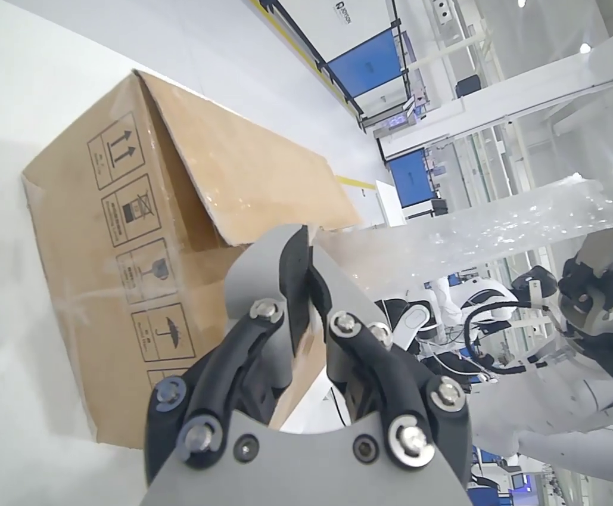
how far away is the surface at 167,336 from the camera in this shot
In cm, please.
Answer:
17.4 centimetres.
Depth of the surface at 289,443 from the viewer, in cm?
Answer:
6.0 centimetres.
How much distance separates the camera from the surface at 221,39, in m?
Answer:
1.765 metres.
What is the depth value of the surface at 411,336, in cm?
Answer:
188.6 centimetres.
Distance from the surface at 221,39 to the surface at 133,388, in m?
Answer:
2.198 metres.
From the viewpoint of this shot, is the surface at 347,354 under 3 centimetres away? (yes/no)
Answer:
No.
